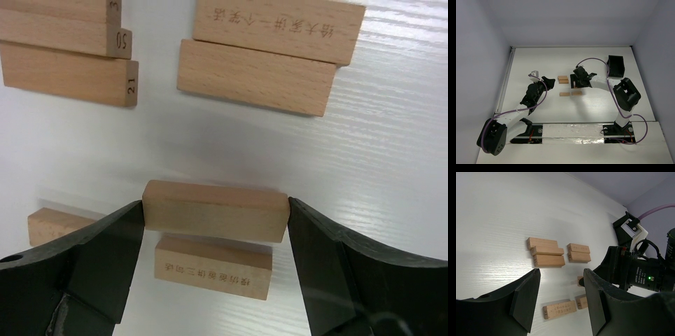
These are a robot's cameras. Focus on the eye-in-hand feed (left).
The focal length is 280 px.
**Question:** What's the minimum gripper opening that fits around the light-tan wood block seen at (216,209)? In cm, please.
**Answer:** It measures about 2.7 cm.

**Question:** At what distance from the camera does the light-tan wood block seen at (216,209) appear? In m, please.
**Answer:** It's 0.139 m away.

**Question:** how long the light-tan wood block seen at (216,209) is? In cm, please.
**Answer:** Looks like 7.5 cm.

